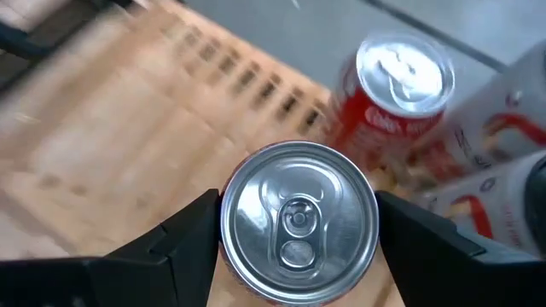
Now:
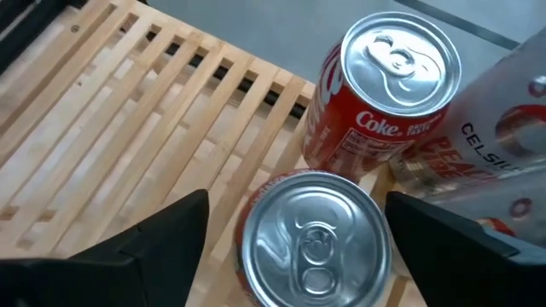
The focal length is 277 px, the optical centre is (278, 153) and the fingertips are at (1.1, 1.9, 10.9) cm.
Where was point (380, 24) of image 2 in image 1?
[389, 40]
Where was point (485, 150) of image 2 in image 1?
[472, 152]
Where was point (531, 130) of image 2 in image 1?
[506, 133]
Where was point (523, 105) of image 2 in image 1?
[500, 113]
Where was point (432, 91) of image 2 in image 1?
[428, 97]
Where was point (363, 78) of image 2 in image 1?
[373, 82]
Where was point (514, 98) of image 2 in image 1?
[495, 108]
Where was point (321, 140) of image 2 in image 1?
[334, 135]
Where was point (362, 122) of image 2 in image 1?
[370, 118]
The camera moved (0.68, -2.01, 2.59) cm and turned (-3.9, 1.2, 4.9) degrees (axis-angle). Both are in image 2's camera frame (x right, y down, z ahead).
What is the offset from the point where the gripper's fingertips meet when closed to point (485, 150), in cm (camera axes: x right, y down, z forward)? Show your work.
Same point in image 1: (472, 152)
Lens distortion: small
Corrected for the turn = (472, 152) rotated by (3.9, -1.2, -4.9) degrees = (463, 117)
Disparity in y = 117 - 150 = -33 px
Pixels from centre = 117 - 153 = -36 px
Depth = (focal length * move down - pixels from centre * move ahead) / disparity = (277 * (-2.01) - (-36) * 2.59) / (-33) = (-556.77 - (-93.24)) / (-33) = -463.53 / (-33) = 14.0 cm
Right of the camera: about 10.6 cm
Down from the camera: about -0.1 cm
From the fingertips = (right, down, depth) - fingertips = (10.6, -0.1, 14.0) - (1.1, 1.9, 10.9) = (9.5, -2.0, 3.1) cm
Is that point where the fingertips would close? no
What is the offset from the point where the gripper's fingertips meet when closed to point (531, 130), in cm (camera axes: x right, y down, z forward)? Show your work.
Same point in image 1: (506, 133)
Lens distortion: small
Corrected for the turn = (506, 133) rotated by (3.9, -1.2, -4.9) degrees = (495, 95)
Disparity in x = 495 - 531 = -36 px
Pixels from centre = 495 - 278 = 217 px
Depth = (focal length * move right - pixels from centre * move ahead) / disparity = (277 * 0.68 - 217 * 2.59) / (-36) = (188.36 - 562.03) / (-36) = -373.67 / (-36) = 10.4 cm
Right of the camera = (x - centre x) * depth / focal length = (531 - 278) * 10.4 / 277 = 9.5 cm
Down from the camera = (y - centre y) * depth / focal length = (130 - 153) * 10.4 / 277 = -0.9 cm
From the fingertips = (right, down, depth) - fingertips = (9.5, -0.9, 10.4) - (1.1, 1.9, 10.9) = (8.4, -2.8, -0.5) cm
Is that point where the fingertips would close? no
